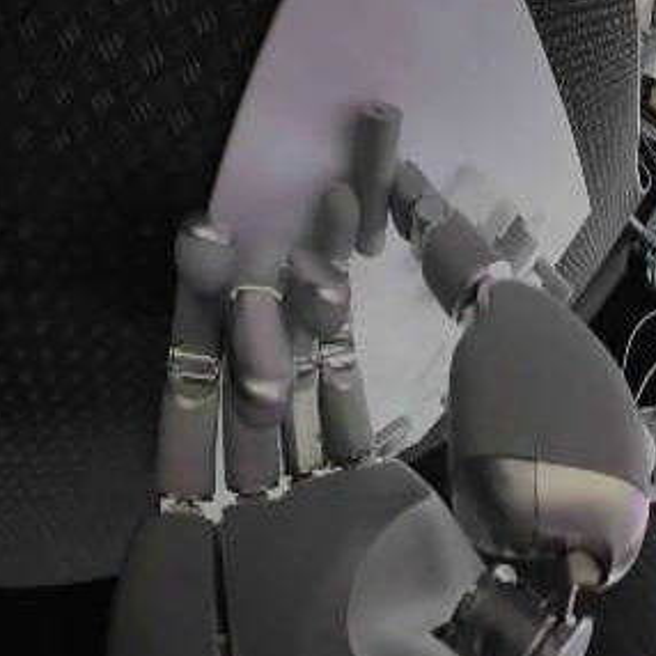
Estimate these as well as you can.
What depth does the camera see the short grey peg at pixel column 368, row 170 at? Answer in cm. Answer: roughly 10.4 cm
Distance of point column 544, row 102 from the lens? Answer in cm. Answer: roughly 12.6 cm
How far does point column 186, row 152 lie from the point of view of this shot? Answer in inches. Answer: roughly 3.3 in
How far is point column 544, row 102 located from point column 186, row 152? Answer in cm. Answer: roughly 18.2 cm
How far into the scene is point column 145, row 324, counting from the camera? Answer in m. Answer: roughly 0.113 m
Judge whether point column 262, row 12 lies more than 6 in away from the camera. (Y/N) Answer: N
